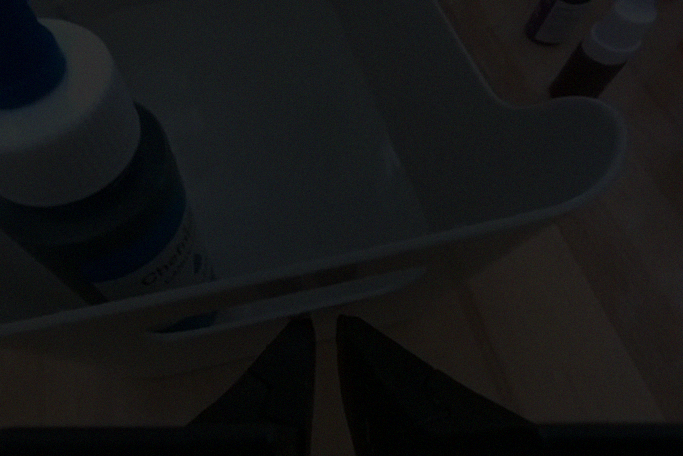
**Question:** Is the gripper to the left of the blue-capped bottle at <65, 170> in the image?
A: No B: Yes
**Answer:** A

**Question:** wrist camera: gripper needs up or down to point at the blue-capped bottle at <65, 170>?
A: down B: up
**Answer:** B

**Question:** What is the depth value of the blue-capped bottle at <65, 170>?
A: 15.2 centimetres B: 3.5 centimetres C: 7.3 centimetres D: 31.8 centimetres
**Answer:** C

